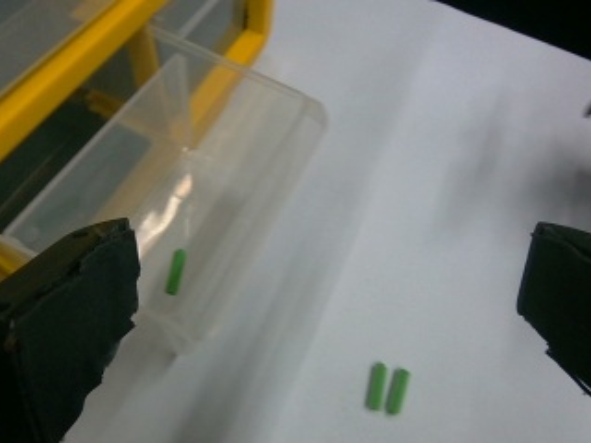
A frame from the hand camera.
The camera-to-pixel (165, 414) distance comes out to twenty-one centimetres.
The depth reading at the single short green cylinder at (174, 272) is twenty-four centimetres.
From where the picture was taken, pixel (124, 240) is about eight centimetres away.
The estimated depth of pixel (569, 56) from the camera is forty centimetres.
